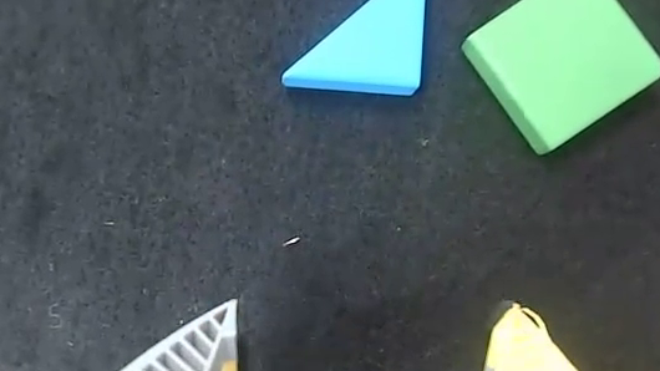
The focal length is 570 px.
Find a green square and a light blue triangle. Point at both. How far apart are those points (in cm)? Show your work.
Green square: at (564, 52), depth: about 13.8 cm
Light blue triangle: at (366, 45), depth: about 14.0 cm
Gap in the image plane: about 4.8 cm
Depth gap = 14.0 - 13.8 = 0.2 cm
Distance = sqrt(gap in the image plane^2 + depth gap^2) = sqrt(4.8^2 + 0.2^2) = 4.8 cm
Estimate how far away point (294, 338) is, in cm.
14.6
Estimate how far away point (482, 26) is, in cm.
14.7
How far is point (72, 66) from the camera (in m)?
0.151
